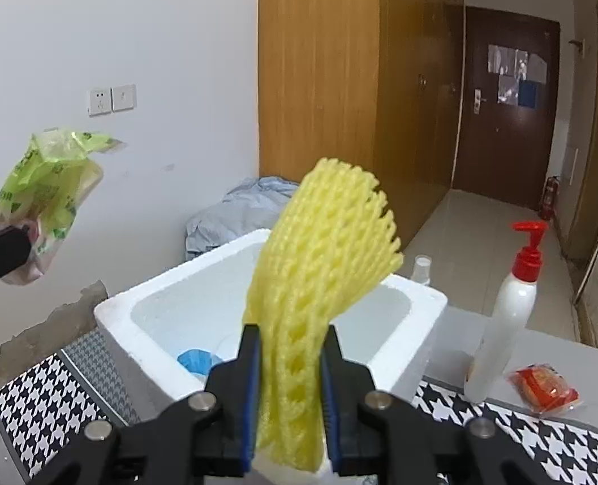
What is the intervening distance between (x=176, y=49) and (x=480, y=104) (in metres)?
3.123

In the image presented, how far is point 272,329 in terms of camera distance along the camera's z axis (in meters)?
0.105

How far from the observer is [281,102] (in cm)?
147.4

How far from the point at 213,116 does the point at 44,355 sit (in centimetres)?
113.5

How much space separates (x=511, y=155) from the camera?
9.977ft

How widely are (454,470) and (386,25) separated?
1.457 metres

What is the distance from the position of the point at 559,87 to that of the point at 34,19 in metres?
3.938

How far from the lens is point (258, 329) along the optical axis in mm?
111

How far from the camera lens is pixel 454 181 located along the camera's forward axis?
3507 mm

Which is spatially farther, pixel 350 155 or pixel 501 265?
pixel 501 265

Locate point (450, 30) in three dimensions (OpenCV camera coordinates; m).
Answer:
(1.239, -1.716, 2.226)

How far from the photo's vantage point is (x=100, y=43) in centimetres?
82.6

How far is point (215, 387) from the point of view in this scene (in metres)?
0.084

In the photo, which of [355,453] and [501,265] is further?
[501,265]

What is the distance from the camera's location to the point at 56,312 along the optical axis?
94.8 cm

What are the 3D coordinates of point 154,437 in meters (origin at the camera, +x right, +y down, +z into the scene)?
(-0.031, 0.042, 0.062)

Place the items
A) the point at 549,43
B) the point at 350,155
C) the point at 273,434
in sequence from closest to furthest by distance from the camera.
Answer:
the point at 273,434 → the point at 350,155 → the point at 549,43

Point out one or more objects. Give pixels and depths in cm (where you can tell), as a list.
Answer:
- packet (53,189): 12.4 cm
- net (321,290)
- box (194,312): 25.5 cm
